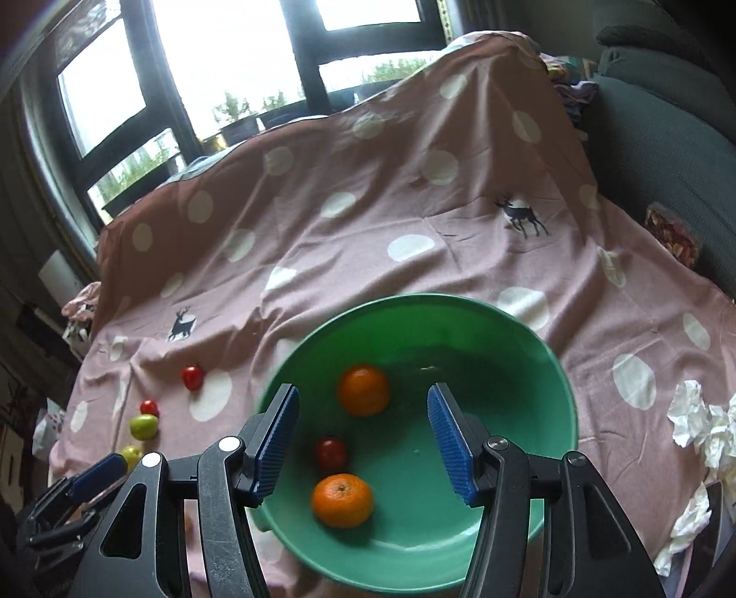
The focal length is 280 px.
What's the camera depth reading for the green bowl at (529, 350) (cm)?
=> The green bowl at (529, 350) has a depth from the camera of 16.8 cm.
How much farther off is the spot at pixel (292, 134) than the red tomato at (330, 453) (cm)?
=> The difference in camera distance, the spot at pixel (292, 134) minus the red tomato at (330, 453), is 29.5 cm.
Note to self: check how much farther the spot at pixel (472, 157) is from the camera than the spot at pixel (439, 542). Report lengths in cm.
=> The spot at pixel (472, 157) is farther from the camera than the spot at pixel (439, 542) by 26.3 cm.
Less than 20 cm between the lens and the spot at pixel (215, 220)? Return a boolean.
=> False
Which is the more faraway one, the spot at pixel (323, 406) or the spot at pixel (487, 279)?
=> Of the pair the spot at pixel (323, 406) and the spot at pixel (487, 279), the one farther out is the spot at pixel (487, 279).
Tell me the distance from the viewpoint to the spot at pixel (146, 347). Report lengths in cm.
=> Relative to the camera, the spot at pixel (146, 347) sits at a depth of 33.8 cm.
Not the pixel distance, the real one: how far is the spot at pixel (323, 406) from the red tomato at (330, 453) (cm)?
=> Between the spot at pixel (323, 406) and the red tomato at (330, 453), the distance is 4.1 cm.
